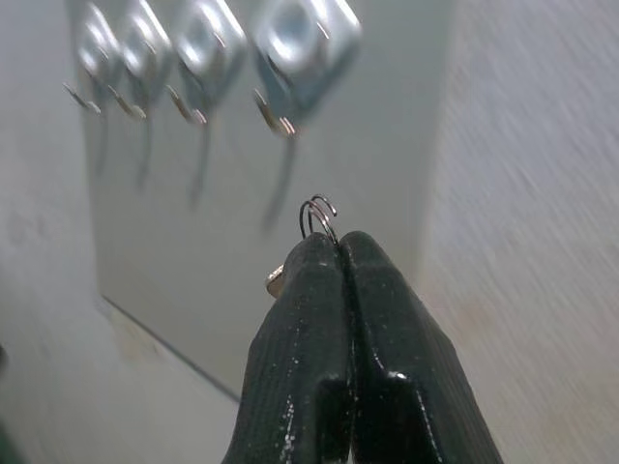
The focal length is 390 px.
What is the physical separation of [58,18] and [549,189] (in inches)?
13.34

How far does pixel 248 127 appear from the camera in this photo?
0.18 m

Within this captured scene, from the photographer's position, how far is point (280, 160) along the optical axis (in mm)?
166

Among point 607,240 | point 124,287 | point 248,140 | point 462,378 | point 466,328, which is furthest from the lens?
point 124,287

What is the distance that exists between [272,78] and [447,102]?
0.246ft

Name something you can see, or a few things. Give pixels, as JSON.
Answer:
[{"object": "key ring", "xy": [318, 216]}]

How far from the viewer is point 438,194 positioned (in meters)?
0.13

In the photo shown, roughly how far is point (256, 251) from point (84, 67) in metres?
0.20

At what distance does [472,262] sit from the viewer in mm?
127

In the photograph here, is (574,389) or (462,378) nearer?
(462,378)

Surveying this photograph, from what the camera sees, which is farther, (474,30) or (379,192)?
(379,192)

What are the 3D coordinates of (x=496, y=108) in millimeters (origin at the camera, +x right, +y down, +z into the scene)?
(54, -35, 113)

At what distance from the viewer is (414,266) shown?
14.0cm

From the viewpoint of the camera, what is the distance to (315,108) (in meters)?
0.15

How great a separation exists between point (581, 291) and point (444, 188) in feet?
0.16

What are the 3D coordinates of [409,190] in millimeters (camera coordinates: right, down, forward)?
(34, -13, 135)

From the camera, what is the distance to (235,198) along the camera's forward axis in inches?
7.47

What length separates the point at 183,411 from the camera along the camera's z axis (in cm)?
27.0
